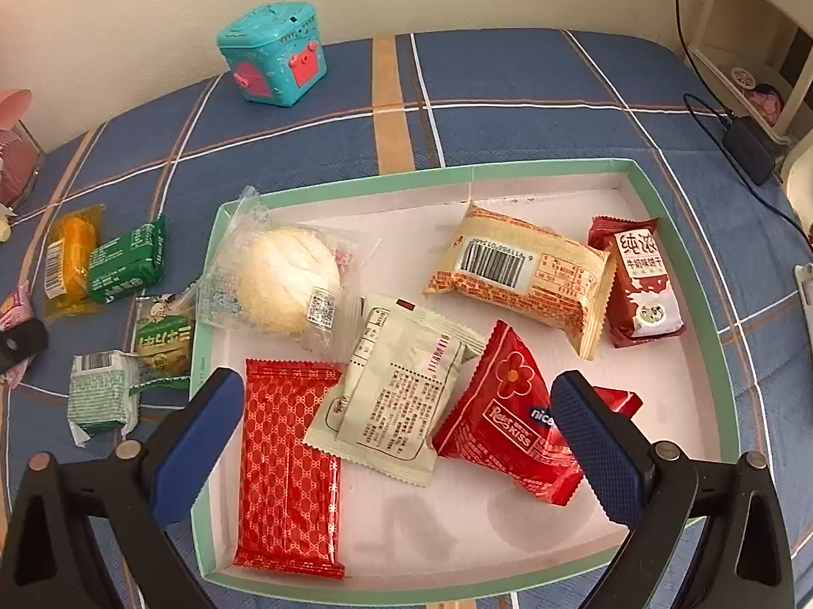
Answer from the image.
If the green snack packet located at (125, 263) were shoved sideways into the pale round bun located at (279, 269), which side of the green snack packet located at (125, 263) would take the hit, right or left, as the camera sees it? Right.
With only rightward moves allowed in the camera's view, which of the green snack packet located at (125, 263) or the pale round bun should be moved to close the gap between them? The green snack packet.
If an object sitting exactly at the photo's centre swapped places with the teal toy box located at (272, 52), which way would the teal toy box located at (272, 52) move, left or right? Right.
